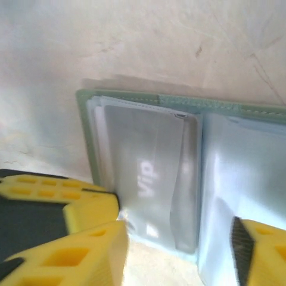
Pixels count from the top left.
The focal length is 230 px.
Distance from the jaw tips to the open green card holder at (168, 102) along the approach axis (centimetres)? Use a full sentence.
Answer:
Measured along the approach axis, the fingertips are short of the open green card holder at (168, 102) by 4.9 centimetres.
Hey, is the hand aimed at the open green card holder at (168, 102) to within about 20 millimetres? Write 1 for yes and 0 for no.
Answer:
0
